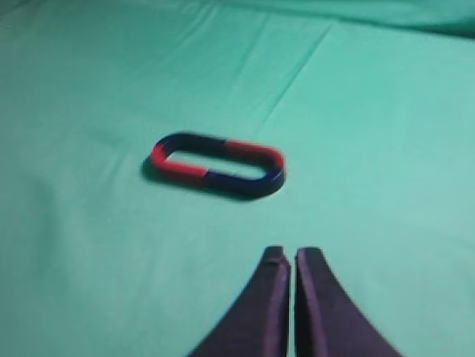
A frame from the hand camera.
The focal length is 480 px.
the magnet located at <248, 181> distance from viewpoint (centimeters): 51
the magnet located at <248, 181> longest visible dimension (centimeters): 16
